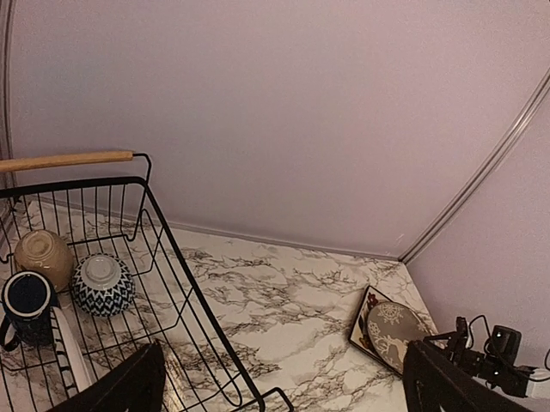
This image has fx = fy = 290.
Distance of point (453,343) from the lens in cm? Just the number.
51.3
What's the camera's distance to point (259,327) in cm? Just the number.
53.7
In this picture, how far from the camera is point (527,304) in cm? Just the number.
54.8
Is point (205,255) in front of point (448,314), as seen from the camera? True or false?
true
